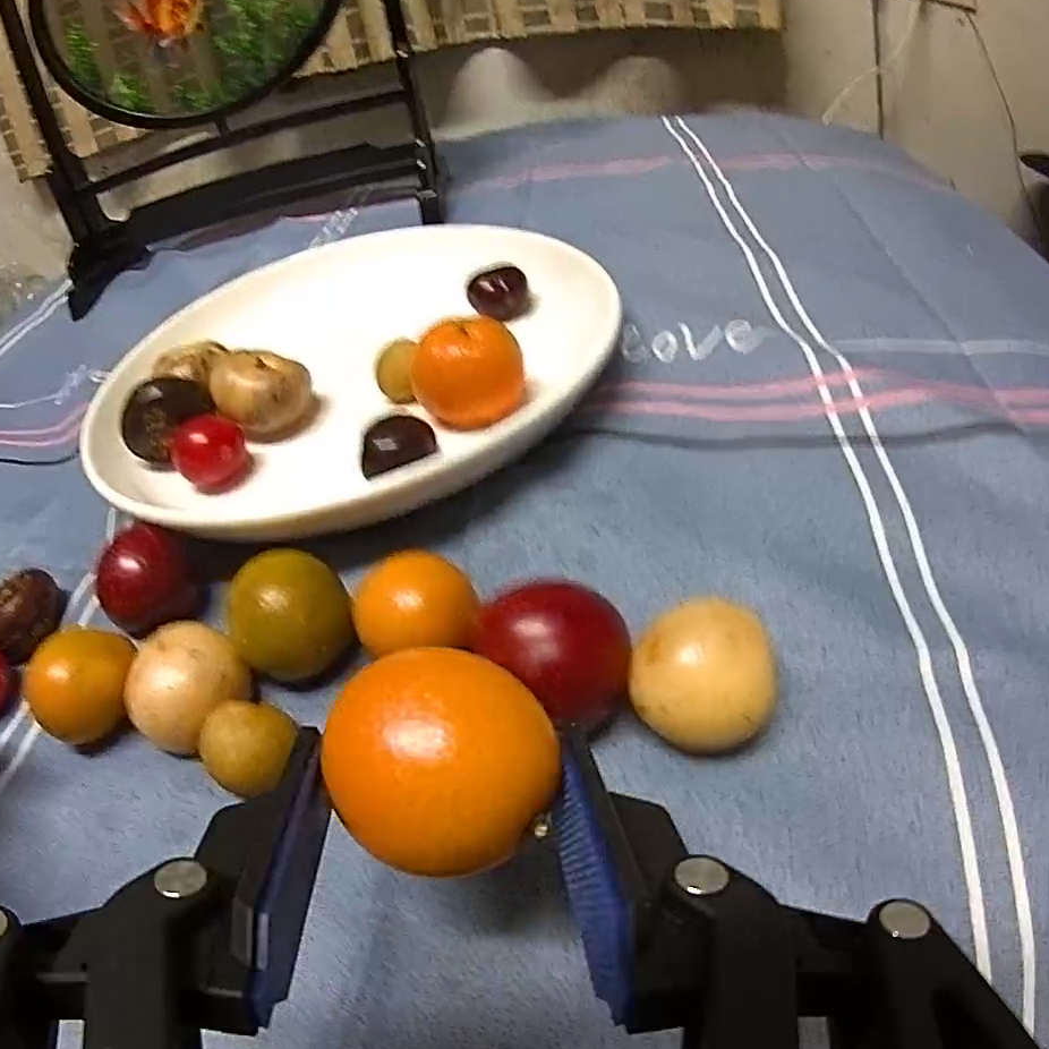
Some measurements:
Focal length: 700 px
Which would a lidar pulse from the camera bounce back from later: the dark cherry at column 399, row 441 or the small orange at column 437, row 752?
the dark cherry
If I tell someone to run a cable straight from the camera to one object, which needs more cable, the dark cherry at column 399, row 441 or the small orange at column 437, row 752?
the dark cherry
